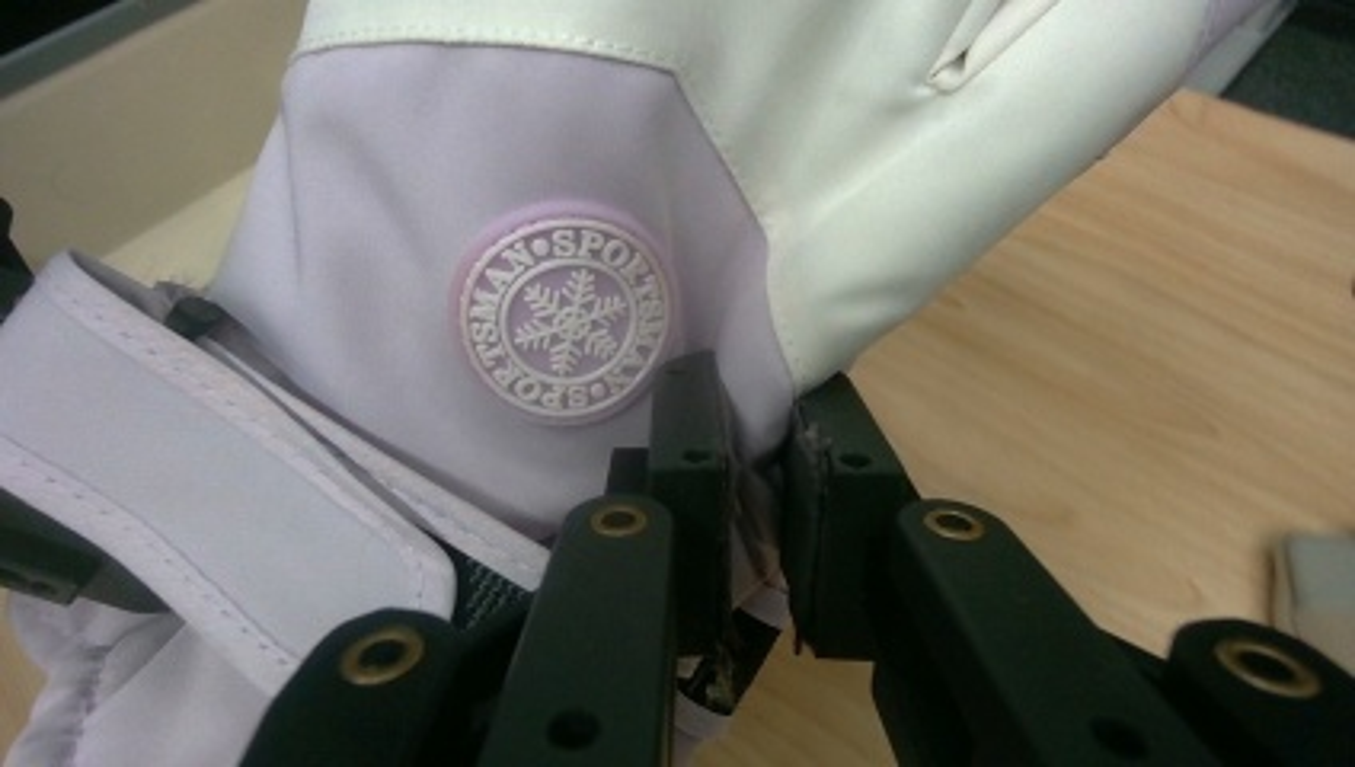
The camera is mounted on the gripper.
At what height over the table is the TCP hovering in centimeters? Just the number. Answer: 13.1
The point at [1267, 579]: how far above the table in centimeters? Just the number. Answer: 0.0
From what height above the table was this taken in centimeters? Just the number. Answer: 23.1
